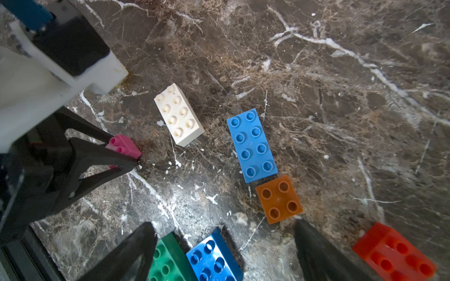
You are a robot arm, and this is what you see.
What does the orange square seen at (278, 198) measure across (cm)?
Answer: 3.2 cm
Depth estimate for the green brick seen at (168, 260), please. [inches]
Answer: 6.1 in
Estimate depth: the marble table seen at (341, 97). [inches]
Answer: 6.4 in
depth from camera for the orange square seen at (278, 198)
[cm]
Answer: 14.1 cm
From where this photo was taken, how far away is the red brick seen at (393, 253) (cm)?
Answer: 11.6 cm
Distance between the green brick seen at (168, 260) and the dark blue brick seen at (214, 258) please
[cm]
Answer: 4.8 cm
